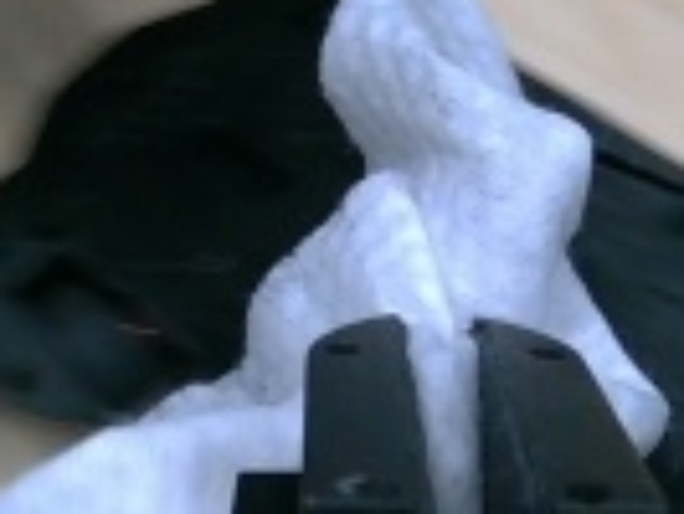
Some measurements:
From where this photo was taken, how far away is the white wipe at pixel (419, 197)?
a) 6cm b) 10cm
b)

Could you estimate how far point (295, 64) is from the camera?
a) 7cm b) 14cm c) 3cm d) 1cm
b)

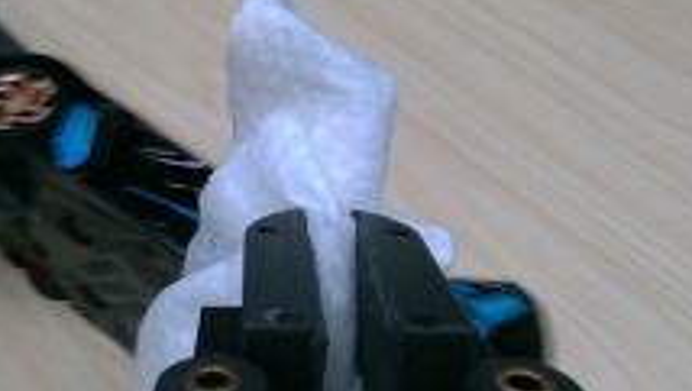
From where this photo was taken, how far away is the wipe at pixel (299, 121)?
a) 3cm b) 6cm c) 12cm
c)

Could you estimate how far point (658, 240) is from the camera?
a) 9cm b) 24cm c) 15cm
b)

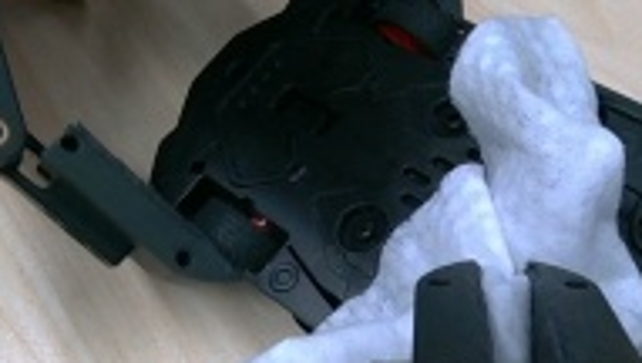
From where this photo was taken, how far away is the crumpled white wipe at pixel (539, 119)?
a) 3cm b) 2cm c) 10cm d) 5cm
c)

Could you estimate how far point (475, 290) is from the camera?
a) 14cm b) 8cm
b)

